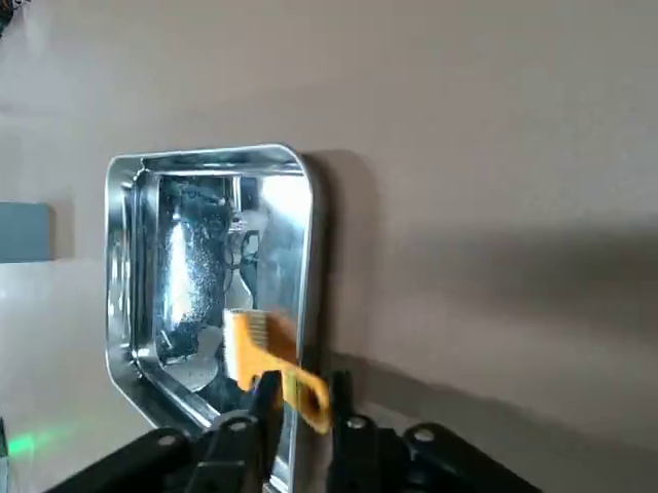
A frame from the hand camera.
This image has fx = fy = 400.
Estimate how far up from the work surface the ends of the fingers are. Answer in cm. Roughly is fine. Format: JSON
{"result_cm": 4}

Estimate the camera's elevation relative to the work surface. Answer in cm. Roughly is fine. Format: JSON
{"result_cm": 14}

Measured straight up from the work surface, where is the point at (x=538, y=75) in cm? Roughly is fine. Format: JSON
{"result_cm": 0}

